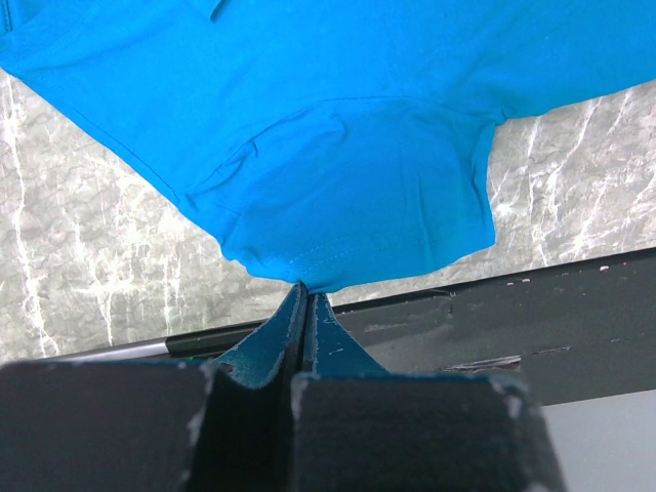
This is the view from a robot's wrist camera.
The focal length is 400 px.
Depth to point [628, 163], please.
approx. 24.8cm
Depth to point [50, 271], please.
approx. 30.1cm
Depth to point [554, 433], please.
approx. 33.1cm
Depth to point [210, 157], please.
approx. 25.6cm
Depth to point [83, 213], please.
approx. 28.0cm
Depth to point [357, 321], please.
approx. 30.1cm
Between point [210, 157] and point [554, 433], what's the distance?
approx. 34.7cm
